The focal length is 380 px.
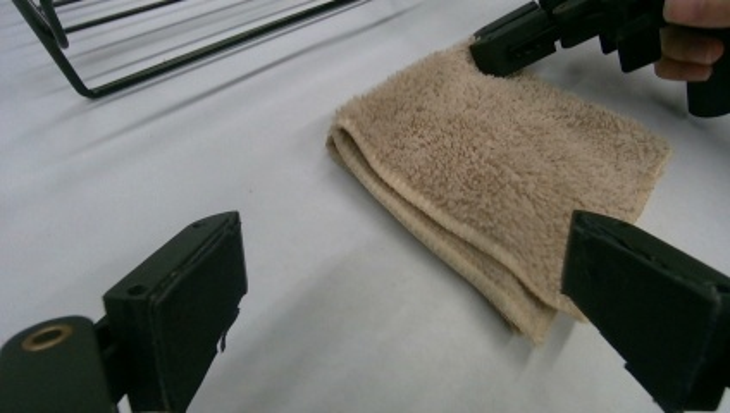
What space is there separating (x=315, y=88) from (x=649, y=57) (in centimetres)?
18.2

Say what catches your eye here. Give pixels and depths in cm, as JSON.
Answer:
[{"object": "rack", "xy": [191, 55], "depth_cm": 19.3}]

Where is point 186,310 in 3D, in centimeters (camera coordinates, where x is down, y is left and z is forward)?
(1.9, 3.3, 6.8)

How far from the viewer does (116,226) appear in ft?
0.468

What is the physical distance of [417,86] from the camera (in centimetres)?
18.4

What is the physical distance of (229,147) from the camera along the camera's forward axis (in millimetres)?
170

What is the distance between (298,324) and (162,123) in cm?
11.3

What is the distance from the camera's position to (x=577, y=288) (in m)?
0.088

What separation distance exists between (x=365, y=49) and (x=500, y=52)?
0.250 feet

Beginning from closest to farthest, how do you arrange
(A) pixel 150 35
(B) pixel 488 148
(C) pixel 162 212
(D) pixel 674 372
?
(D) pixel 674 372 < (C) pixel 162 212 < (B) pixel 488 148 < (A) pixel 150 35

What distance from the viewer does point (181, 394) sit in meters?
0.067

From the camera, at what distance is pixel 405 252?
0.156m

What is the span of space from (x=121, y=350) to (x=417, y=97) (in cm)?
15.8

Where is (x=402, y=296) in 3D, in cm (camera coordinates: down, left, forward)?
(3.5, -1.4, 14.6)

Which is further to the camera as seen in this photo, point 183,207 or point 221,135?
point 221,135

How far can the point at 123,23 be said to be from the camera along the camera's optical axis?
0.202 metres

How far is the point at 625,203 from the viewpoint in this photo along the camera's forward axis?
16.7cm

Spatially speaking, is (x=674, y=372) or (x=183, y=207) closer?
(x=674, y=372)
